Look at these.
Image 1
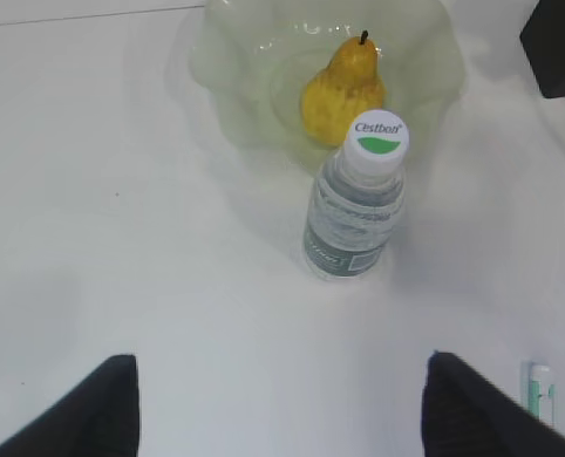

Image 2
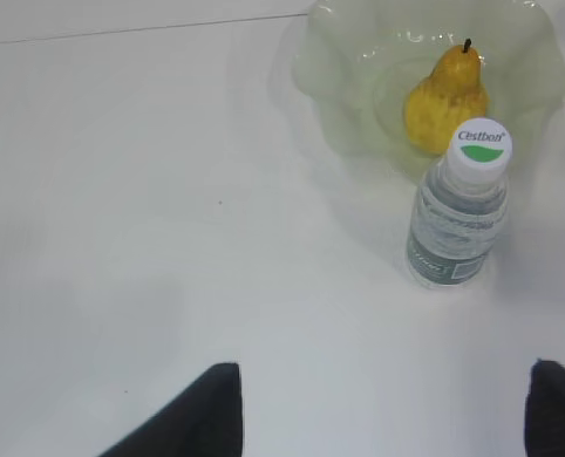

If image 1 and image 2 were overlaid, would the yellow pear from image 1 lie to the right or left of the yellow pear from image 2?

Left

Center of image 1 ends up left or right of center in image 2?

Right

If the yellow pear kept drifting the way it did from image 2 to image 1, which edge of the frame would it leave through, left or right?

Left

